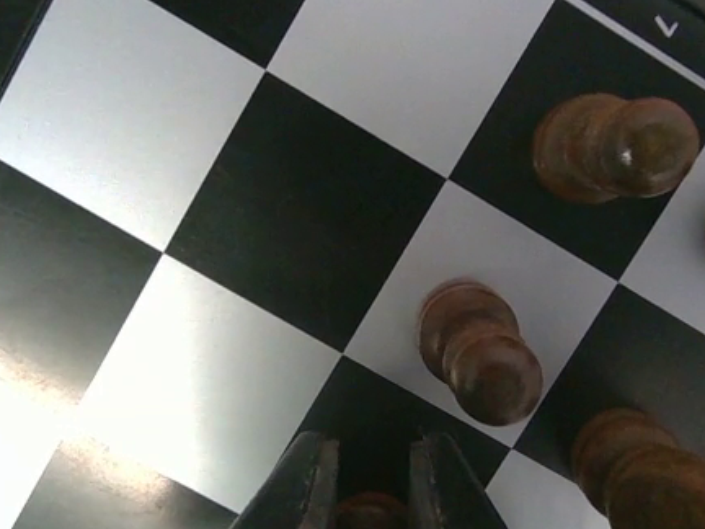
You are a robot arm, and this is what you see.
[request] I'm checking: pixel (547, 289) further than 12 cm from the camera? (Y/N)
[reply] N
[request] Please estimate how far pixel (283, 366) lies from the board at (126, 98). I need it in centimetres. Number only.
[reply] 4.7
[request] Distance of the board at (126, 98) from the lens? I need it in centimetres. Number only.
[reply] 9.5
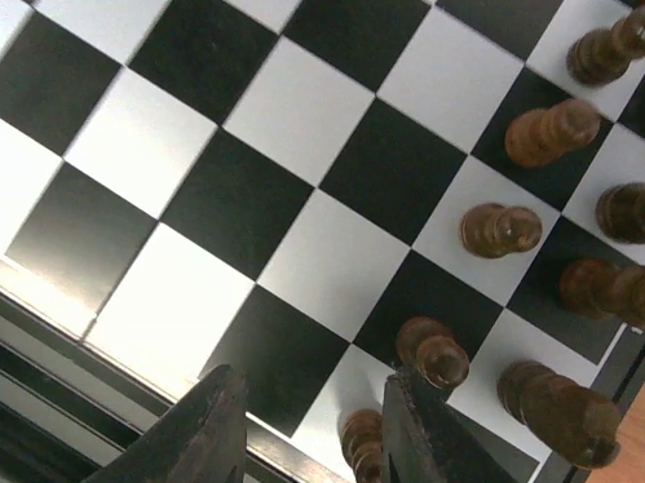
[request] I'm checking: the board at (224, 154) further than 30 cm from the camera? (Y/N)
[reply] N
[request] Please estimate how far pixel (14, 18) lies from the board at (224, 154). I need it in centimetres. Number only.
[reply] 7.2
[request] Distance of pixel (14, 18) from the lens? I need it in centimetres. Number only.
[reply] 13.9
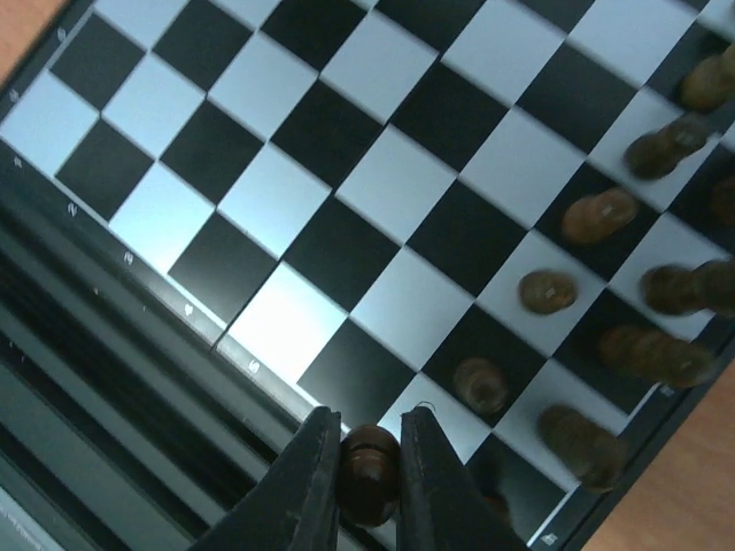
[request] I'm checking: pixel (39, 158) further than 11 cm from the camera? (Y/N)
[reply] Y
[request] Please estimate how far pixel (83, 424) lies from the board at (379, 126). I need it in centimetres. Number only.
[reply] 16.3
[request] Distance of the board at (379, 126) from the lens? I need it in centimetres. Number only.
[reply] 16.4
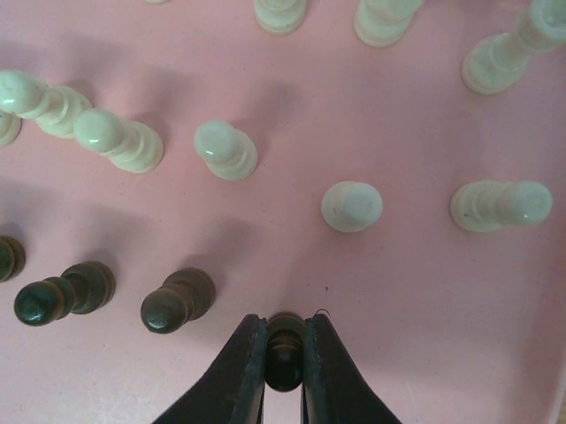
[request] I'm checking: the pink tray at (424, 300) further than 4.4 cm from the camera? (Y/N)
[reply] Y
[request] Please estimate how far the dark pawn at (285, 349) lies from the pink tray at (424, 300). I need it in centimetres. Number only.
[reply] 4.9
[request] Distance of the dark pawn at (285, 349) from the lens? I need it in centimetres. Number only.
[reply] 8.8
